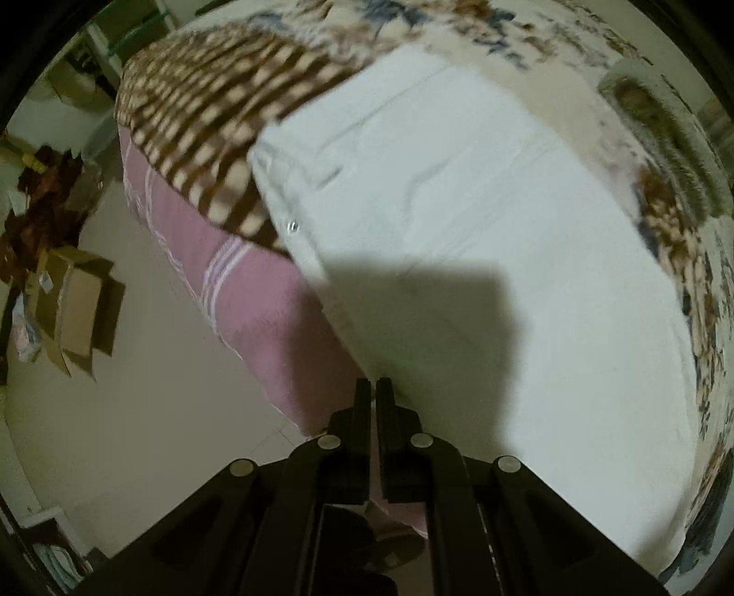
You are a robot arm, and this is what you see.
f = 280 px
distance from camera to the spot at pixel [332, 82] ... 6 in
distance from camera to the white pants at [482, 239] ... 5 in
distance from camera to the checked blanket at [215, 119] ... 7 in
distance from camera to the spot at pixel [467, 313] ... 6 in
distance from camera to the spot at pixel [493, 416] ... 5 in
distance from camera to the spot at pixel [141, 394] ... 23 in
